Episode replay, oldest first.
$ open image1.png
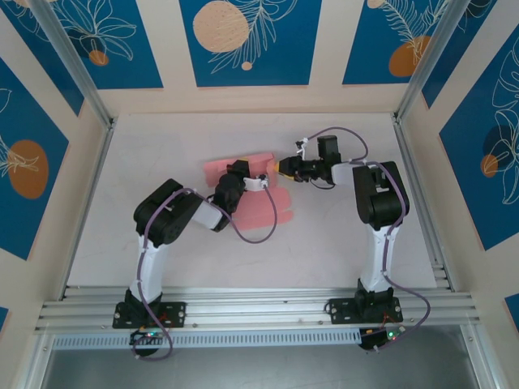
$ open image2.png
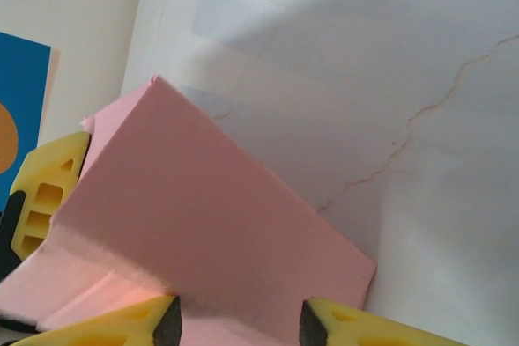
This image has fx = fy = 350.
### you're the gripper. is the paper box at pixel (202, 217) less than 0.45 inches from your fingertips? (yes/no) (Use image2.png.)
No.

